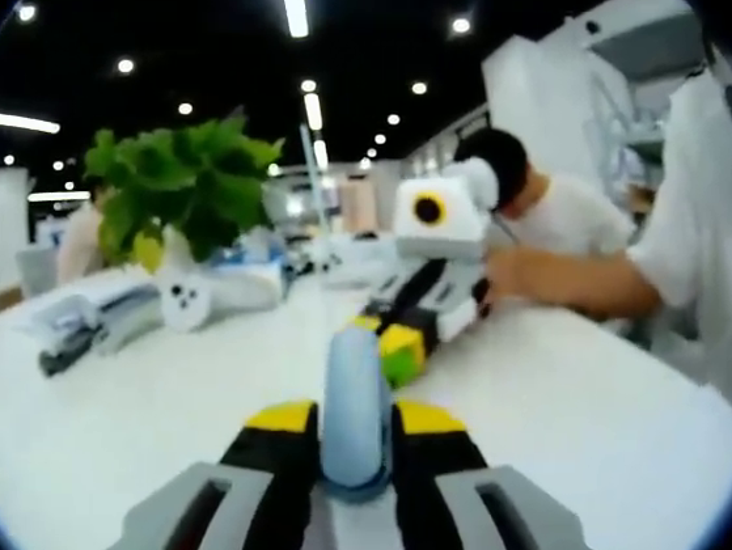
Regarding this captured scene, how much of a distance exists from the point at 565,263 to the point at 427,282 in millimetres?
180

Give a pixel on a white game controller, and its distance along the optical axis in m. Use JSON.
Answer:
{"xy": [189, 303], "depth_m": 0.252}

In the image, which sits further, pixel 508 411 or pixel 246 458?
pixel 508 411

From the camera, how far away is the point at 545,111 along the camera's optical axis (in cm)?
171.1

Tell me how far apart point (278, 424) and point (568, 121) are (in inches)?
98.48

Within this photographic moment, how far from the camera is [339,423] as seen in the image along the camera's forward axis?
3.22 inches

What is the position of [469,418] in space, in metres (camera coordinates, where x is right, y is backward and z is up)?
(0.057, -0.131, -0.078)

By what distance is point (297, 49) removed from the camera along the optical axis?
2311mm

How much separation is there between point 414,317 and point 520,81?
2865 mm

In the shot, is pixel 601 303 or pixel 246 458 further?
pixel 601 303

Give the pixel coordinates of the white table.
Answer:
(117, 435)

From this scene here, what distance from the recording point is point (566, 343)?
19.1 centimetres

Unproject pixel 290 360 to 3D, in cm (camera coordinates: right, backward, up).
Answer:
(-5.9, -20.3, -6.6)

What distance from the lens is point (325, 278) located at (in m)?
0.410

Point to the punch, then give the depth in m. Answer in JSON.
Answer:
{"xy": [354, 405], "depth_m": 0.087}

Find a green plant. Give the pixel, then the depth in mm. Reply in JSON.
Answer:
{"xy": [181, 191], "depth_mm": 252}

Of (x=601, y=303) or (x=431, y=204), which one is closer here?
(x=431, y=204)

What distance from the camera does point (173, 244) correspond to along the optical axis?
29.2cm

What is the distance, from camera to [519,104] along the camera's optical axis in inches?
78.09

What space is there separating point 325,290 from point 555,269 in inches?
11.97

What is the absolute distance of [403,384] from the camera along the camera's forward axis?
0.557 feet

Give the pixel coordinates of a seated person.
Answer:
(541, 223)
